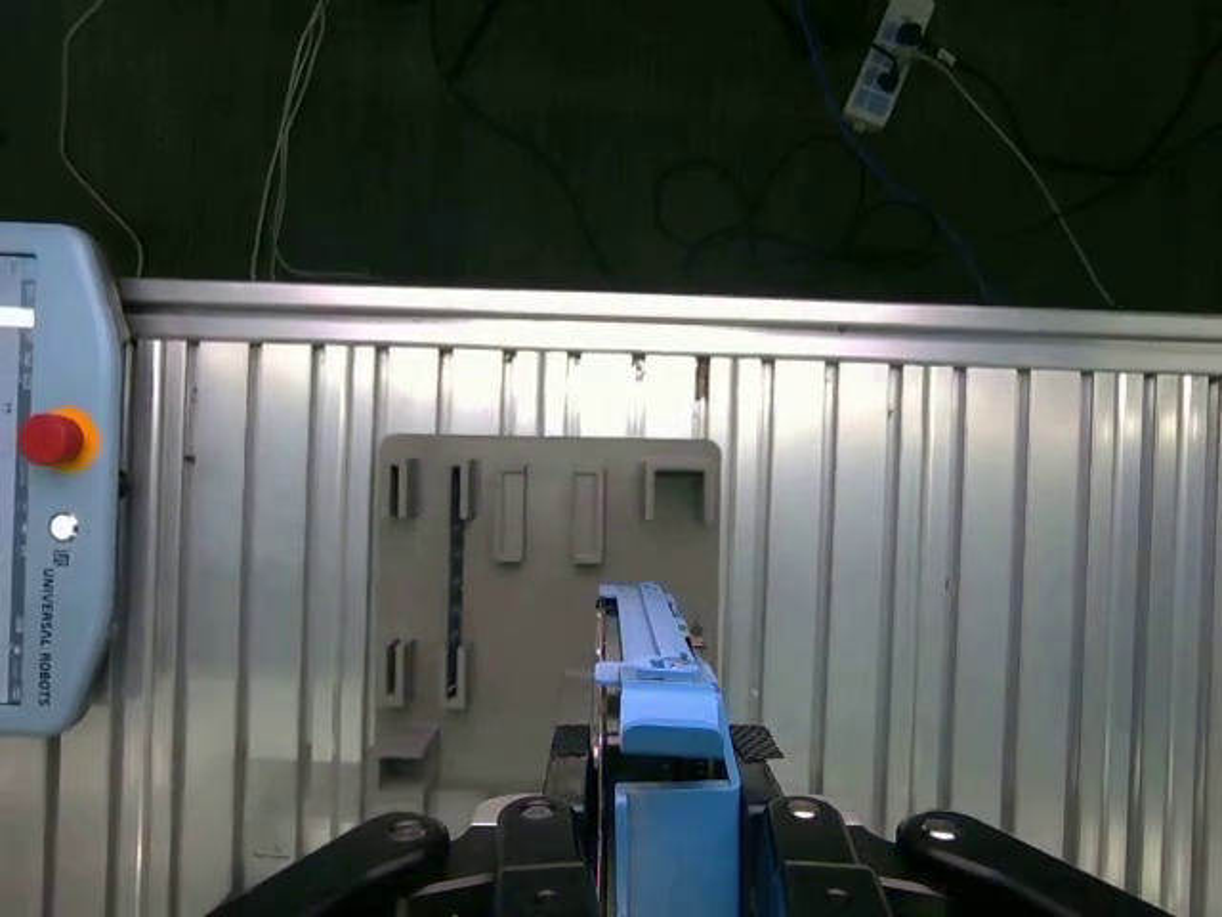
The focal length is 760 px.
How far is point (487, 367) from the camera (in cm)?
47.1
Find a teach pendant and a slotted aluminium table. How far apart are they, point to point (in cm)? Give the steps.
Teach pendant: at (60, 478), depth ≈ 42.9 cm
Slotted aluminium table: at (955, 572), depth ≈ 46.8 cm
Difference in the image plane ≈ 53.4 cm
Depth difference = 46.8 - 42.9 = 3.9 cm
Total distance = √(difference in the image plane² + depth difference²) = √(53.4² + 3.9²) = 53.5 cm
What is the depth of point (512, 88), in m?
1.310
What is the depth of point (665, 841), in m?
0.124
